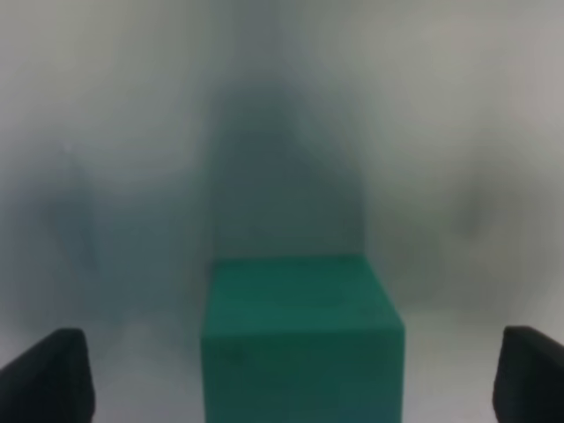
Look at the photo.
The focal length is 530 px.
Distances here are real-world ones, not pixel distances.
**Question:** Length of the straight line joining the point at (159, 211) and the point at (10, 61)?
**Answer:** The distance is about 48 millimeters.

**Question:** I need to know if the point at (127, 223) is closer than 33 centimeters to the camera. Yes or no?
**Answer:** yes

